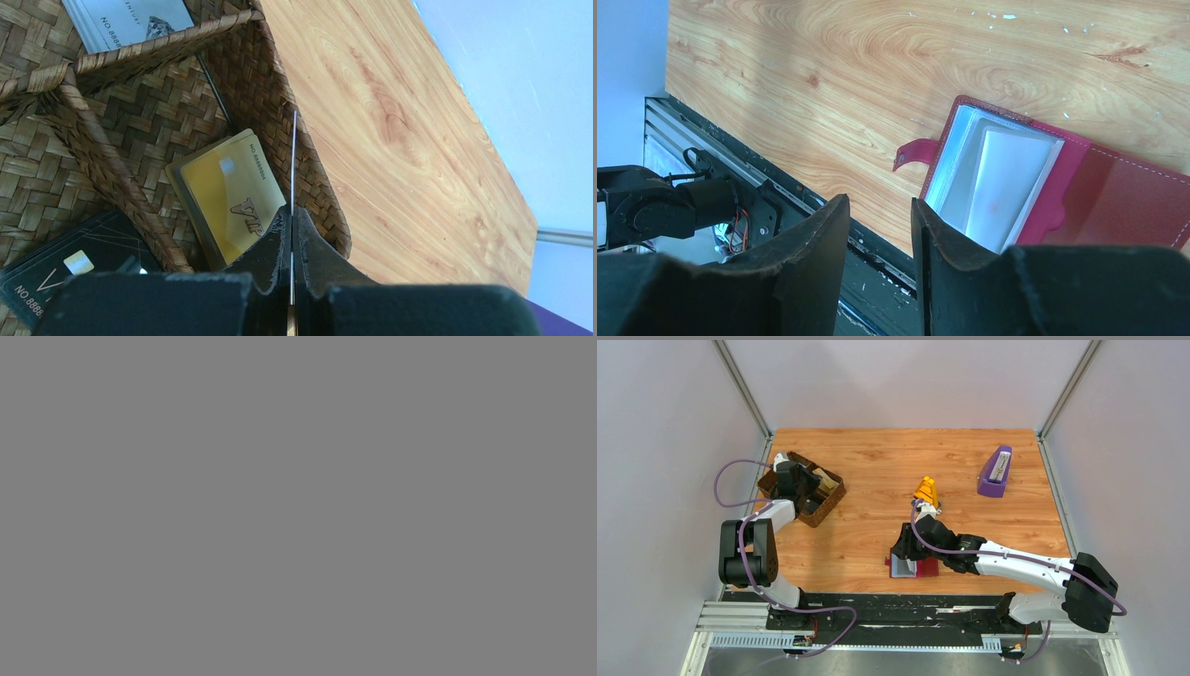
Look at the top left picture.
- When you look at this photo, can you tell me which of the two, pixel column 294, row 105 or the brown wicker basket at pixel column 310, row 181, is positioned farther away from the camera that took it?
- the brown wicker basket at pixel column 310, row 181
- Checking: how far is the black card at pixel column 67, row 264 from my camera right now?
- 14.7 cm
- What's the camera's distance to the gold VIP card at pixel column 229, row 196?
- 19.9 cm
- I need to know: is pixel column 539, row 208 nearer the camera than pixel column 476, row 219 is? Answer yes or no.
- no
- What's the depth to pixel column 195, row 81?
- 22.0 cm
- Estimate, in the real 3D scene, the distance from the gold VIP card at pixel column 229, row 196 to pixel column 228, row 53.
- 8.7 cm
- 9 cm — is pixel column 186, row 242 closer than that to the camera? Answer yes or no.
- no
